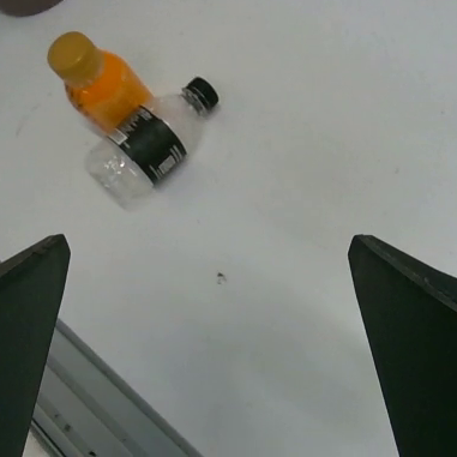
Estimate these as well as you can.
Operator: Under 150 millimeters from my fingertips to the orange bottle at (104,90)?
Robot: no
